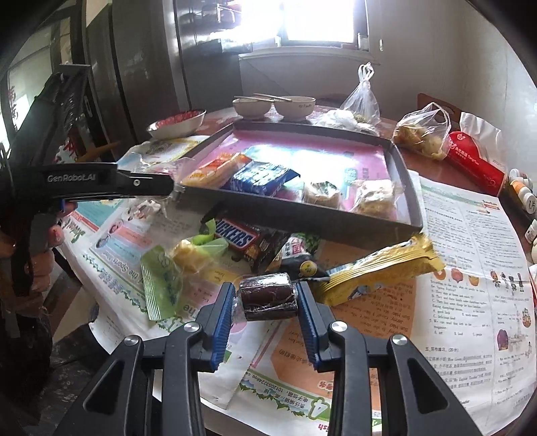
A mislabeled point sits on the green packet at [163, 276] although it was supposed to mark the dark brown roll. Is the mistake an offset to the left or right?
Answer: Left.
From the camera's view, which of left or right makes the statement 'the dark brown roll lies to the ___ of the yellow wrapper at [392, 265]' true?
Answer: Left.
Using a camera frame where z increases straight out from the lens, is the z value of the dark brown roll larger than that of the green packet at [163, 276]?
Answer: No.
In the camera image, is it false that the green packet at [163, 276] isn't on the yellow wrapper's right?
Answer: No.
